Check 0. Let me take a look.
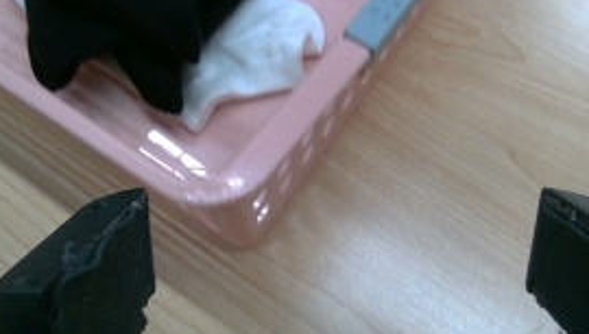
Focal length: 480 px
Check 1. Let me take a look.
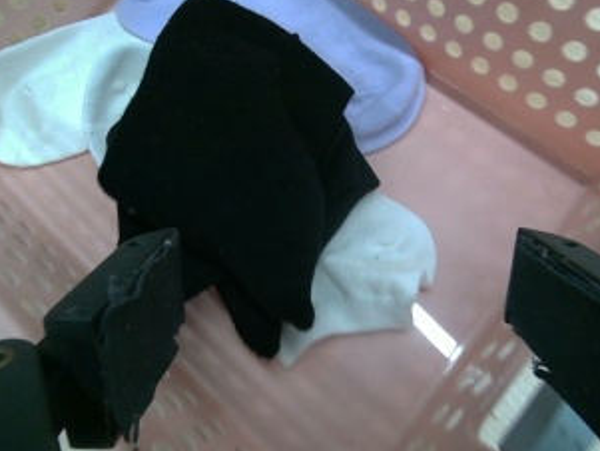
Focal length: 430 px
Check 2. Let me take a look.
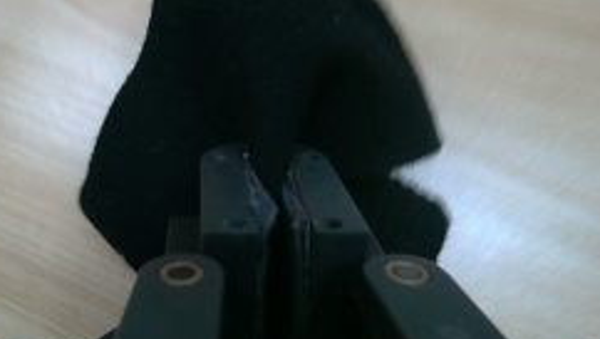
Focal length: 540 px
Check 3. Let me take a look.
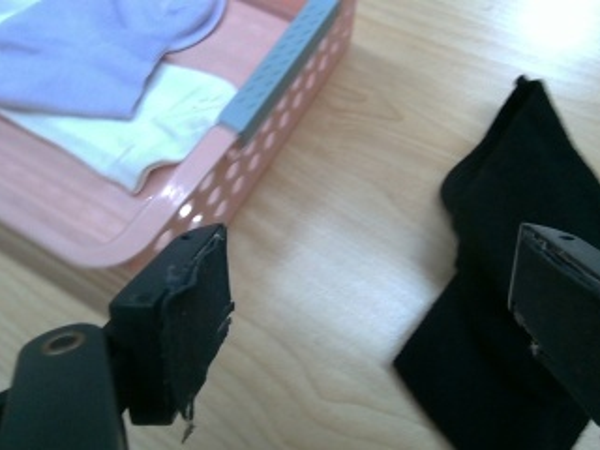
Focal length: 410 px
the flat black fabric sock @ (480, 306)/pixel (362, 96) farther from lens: pixel (362, 96)
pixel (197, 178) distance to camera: 148 mm
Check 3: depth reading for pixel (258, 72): 161 mm
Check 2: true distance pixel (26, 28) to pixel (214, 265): 124 mm
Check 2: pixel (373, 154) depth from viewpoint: 142 mm
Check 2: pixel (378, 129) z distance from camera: 139 mm
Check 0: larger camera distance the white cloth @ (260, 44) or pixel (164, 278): the white cloth @ (260, 44)
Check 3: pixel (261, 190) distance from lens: 235 mm
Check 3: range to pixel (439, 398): 190 mm
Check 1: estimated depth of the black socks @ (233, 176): 166 mm
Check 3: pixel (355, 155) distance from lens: 239 mm
